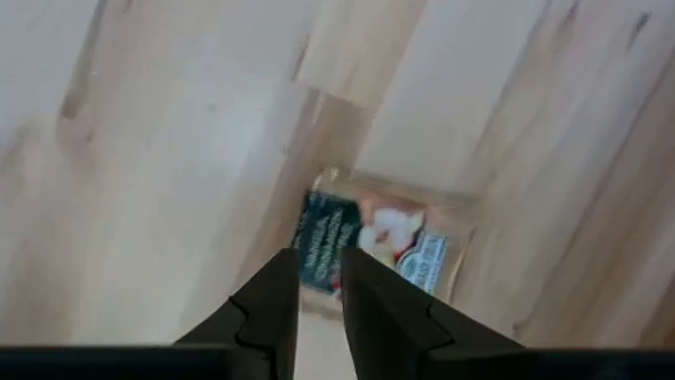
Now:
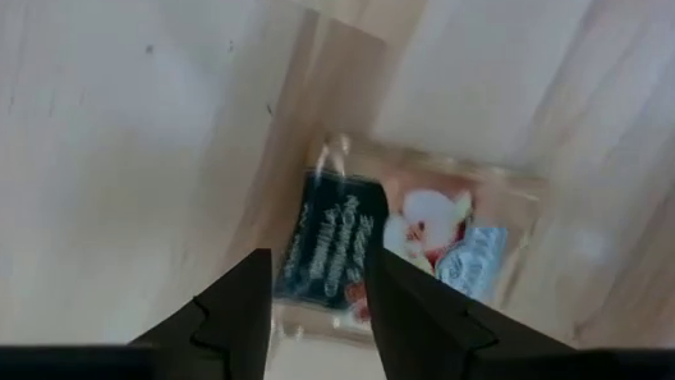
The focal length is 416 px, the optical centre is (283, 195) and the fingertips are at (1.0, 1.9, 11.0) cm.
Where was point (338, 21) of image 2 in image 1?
[331, 95]
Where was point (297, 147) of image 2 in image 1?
[300, 176]
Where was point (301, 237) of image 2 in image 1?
[300, 238]
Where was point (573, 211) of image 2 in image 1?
[502, 230]
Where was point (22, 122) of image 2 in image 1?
[130, 154]
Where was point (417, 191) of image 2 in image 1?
[383, 208]
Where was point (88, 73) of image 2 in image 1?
[173, 125]
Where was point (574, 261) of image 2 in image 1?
[508, 270]
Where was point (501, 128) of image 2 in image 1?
[445, 165]
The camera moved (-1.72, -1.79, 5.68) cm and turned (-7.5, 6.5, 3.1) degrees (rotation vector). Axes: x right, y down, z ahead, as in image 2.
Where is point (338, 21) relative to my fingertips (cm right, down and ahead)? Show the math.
Match in image 1: (331, 95)
Lens distortion: small
Without the rotation = (331, 95) rotated by (7.5, -6.5, -3.1) degrees = (277, 35)
Parallax in x = 277 − 338 = -61 px
Pixels from centre = 277 − 283 = -6 px
Depth = (focal length × move right − pixels from centre × move ahead) ÷ parallax = (416 × (-1.72) − (-6) × 5.68) ÷ (-61) = (-715.52 − (-34.08)) ÷ (-61) = -681.44 ÷ (-61) = 11.2 cm
Right of the camera = (x − centre x) × depth ÷ focal length = (338 − 283) × 11.2 ÷ 416 = 1.5 cm
Down from the camera = (y − centre y) × depth ÷ focal length = (21 − 195) × 11.2 ÷ 416 = -4.7 cm
From the fingertips = (right, down, depth) − fingertips = (1.5, -4.7, 11.2) − (1.0, 1.9, 11.0) = (0.5, -6.6, 0.2) cm
Is that point where the fingertips would close? no
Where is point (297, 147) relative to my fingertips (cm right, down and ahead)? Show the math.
Match in image 1: (300, 176)
Lens distortion: small
Without the rotation = (300, 176) rotated by (7.5, -6.5, -3.1) degrees = (250, 121)
Parallax in x = 250 − 297 = -47 px
Pixels from centre = 250 − 283 = -33 px
Depth = (focal length × move right − pixels from centre × move ahead) ÷ parallax = (416 × (-1.72) − (-33) × 5.68) ÷ (-47) = (-715.52 − (-187.44)) ÷ (-47) = -528.08 ÷ (-47) = 11.2 cm
Right of the camera = (x − centre x) × depth ÷ focal length = (297 − 283) × 11.2 ÷ 416 = 0.4 cm
Down from the camera = (y − centre y) × depth ÷ focal length = (147 − 195) × 11.2 ÷ 416 = -1.3 cm
From the fingertips = (right, down, depth) − fingertips = (0.4, -1.3, 11.2) − (1.0, 1.9, 11.0) = (-0.6, -3.2, 0.2) cm
Is that point where the fingertips would close? no
